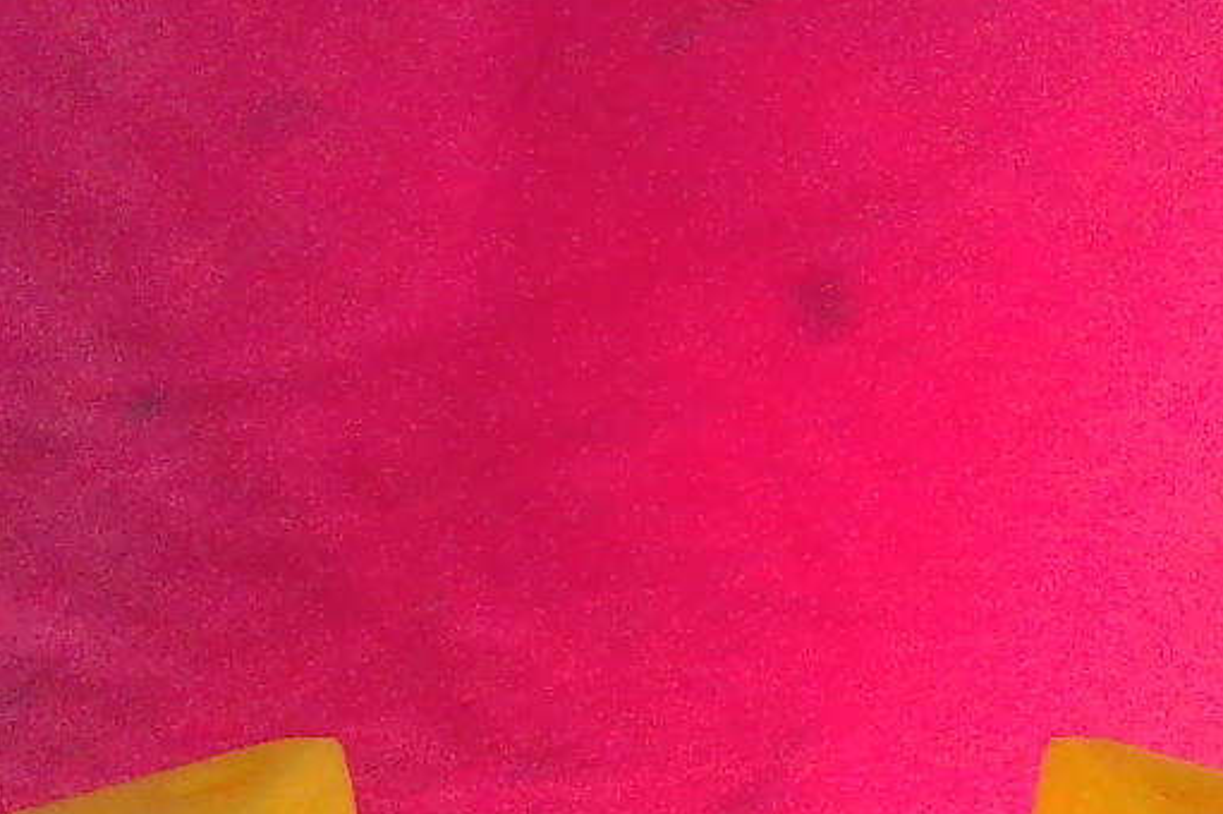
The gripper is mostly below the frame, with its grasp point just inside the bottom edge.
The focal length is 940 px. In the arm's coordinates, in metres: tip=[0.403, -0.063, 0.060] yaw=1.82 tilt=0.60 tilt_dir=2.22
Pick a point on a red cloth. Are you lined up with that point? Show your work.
Red cloth: at (702, 355)
Where the gripper would land if it went straight down: (524, 635)
Error right in the picture ≈ 0.028 m
Error up in the picture ≈ 0.036 m
Picture right, in the arm's axes = (cos(yaw), sin(yaw)) = (cos(1.82), sin(1.82)) = (-0.247, 0.969)
Picture up, in the arm's axes = (-sin(yaw), cos(yaw)) = (-0.969, -0.247)
Move = error right × picture right + error up × picture up = 0.028 × (-0.247, 0.969) + 0.036 × (-0.969, -0.247) = (-0.042, 0.018) m
Target = tip + move = (0.403, -0.063) + (-0.042, 0.018) = (0.361, -0.045) m
Distance to move = √((-0.042)² + 0.018²) = 0.046 m
Lined up (within 0.02 m)? 0.046 ≥ 0.02, so no
